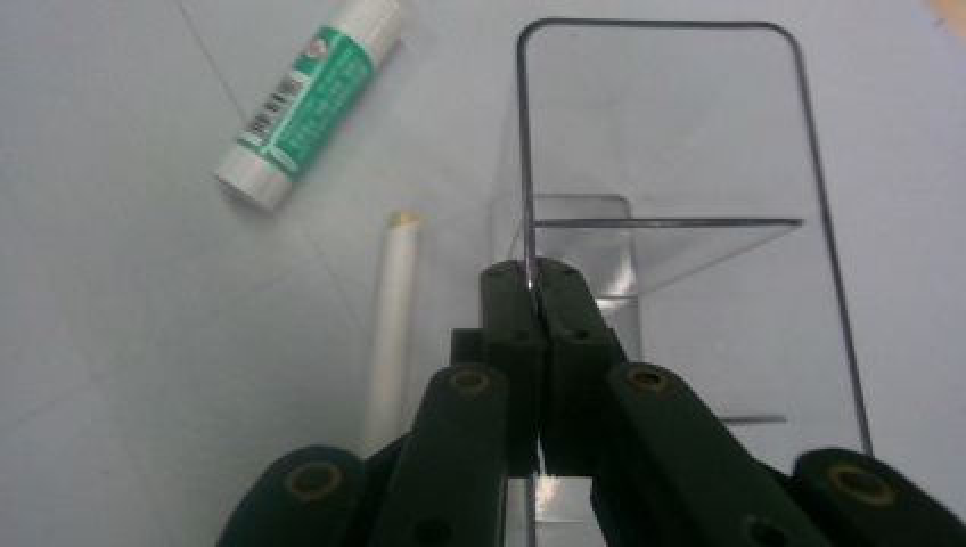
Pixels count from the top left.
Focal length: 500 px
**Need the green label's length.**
0.056 metres.

